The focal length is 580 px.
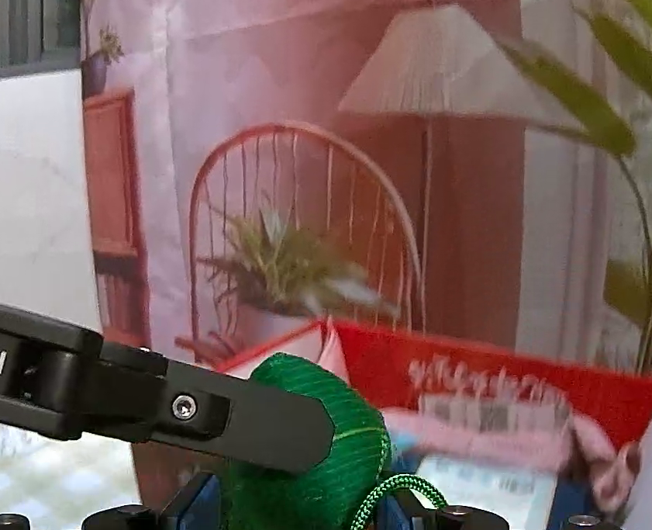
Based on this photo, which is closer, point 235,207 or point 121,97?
point 235,207

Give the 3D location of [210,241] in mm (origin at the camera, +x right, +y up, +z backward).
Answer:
(-170, 36, -848)

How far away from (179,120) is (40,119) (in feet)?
1.55

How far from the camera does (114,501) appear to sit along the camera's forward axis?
1.423 ft

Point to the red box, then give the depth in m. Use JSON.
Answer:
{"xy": [516, 394], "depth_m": 0.417}

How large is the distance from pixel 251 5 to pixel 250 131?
18.0 centimetres

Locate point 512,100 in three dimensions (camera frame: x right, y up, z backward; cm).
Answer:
(18.7, 17.0, -55.0)

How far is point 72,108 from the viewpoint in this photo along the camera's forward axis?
1.15 metres

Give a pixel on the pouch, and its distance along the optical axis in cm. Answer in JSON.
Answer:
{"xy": [322, 487], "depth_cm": 13.3}

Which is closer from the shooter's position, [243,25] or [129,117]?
[243,25]

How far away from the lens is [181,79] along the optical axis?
33.16 inches

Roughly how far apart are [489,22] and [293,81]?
0.26 metres

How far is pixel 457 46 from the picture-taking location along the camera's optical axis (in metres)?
0.57

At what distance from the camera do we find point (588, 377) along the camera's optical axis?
38.7cm

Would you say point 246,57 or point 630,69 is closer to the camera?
point 630,69

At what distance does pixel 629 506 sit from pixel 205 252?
0.70 m

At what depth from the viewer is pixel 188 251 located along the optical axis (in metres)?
0.90

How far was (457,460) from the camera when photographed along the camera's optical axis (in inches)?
14.16

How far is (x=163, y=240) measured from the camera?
3.057 feet
